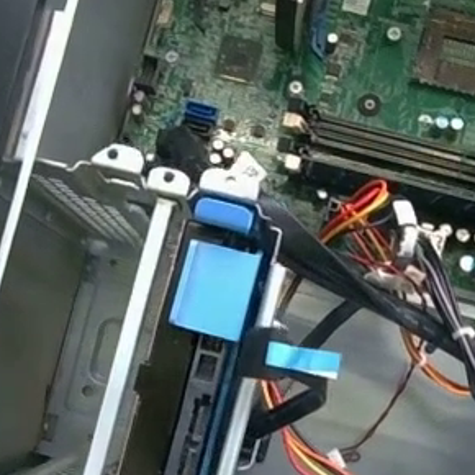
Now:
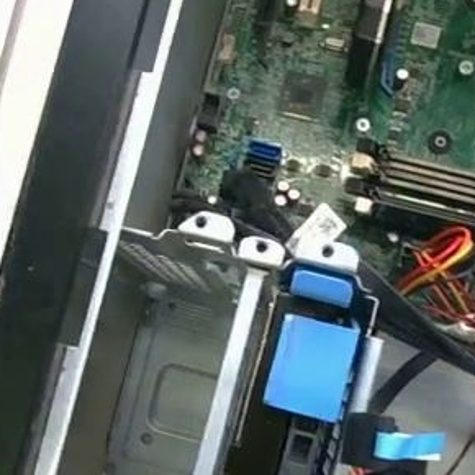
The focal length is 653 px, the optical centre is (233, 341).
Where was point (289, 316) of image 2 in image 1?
[193, 242]
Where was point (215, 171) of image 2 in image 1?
[153, 130]
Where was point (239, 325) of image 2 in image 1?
[149, 251]
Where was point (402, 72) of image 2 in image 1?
[332, 37]
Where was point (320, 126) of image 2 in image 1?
[255, 89]
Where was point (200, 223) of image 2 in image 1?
[112, 155]
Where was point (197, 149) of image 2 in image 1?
[135, 109]
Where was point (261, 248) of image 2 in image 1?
[168, 178]
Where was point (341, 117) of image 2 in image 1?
[275, 79]
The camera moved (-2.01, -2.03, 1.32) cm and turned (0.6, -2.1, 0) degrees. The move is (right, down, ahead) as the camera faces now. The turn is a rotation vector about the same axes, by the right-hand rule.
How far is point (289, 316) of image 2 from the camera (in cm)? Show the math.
Same point in image 1: (193, 242)
Lens distortion: small
Corrected for the turn = (193, 242) rotated by (-0.6, 2.1, 0) degrees = (217, 249)
Disparity in x = 217 - 289 = -72 px
Pixels from centre = 217 - 233 = -16 px
Depth = (focal length * move right - pixels from centre * move ahead) / disparity = (653 * (-2.01) - (-16) * 1.32) / (-72) = (-1312.53 - (-21.12)) / (-72) = -1291.41 / (-72) = 17.9 cm
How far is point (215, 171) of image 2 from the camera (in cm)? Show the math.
Same point in image 1: (153, 130)
Lens distortion: small
Corrected for the turn = (153, 130) rotated by (-0.6, 2.1, 0) degrees = (177, 138)
Disparity in x = 177 - 215 = -38 px
Pixels from centre = 177 - 233 = -56 px
Depth = (focal length * move right - pixels from centre * move ahead) / disparity = (653 * (-2.01) - (-56) * 1.32) / (-38) = (-1312.53 - (-73.92)) / (-38) = -1238.61 / (-38) = 32.6 cm
